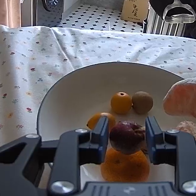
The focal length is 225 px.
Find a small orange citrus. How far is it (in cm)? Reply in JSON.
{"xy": [121, 103], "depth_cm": 26.1}
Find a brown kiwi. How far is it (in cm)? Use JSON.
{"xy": [142, 103], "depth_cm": 26.8}
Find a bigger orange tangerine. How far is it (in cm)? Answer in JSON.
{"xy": [124, 164], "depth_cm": 17.2}
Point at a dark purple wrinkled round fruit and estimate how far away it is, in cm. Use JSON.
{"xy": [127, 136], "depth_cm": 12.9}
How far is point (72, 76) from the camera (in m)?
0.257
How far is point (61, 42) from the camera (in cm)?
39.3
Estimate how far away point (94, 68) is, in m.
0.281
